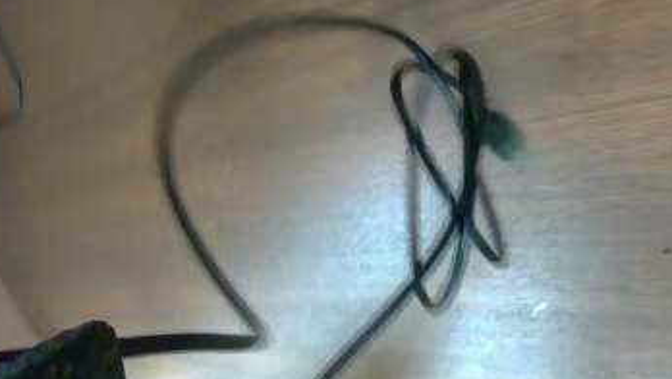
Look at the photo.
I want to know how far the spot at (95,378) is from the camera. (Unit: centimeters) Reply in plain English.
In this image, the depth of the spot at (95,378) is roughly 9.6 cm.
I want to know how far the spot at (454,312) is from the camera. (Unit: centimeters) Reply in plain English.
In this image, the depth of the spot at (454,312) is roughly 38.3 cm.
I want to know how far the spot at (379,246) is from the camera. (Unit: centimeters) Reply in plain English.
In this image, the depth of the spot at (379,246) is roughly 40.0 cm.
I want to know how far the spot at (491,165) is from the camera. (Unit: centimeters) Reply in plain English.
In this image, the depth of the spot at (491,165) is roughly 31.1 cm.
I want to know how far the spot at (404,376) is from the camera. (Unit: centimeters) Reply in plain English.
In this image, the depth of the spot at (404,376) is roughly 45.1 cm.
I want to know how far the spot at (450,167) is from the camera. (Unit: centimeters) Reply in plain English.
In this image, the depth of the spot at (450,167) is roughly 33.0 cm.
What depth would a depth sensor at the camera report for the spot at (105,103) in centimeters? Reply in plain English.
Seen from the camera, the spot at (105,103) lies at a depth of 54.2 cm.
